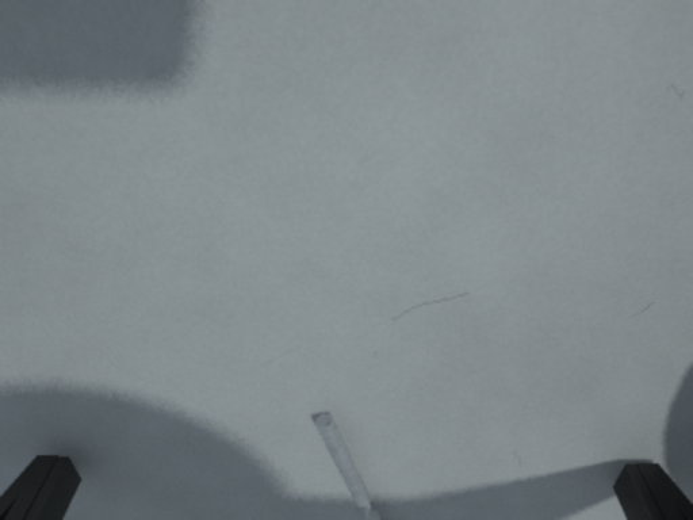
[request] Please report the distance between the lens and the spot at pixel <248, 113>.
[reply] Approx. 6.2 cm.
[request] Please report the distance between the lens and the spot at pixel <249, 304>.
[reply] Approx. 7.9 cm.
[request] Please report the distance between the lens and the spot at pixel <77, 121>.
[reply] Approx. 6.3 cm.
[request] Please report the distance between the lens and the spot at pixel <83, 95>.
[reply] Approx. 6.2 cm.
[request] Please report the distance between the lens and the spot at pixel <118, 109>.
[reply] Approx. 6.2 cm.
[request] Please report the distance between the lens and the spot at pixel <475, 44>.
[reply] Approx. 5.7 cm.
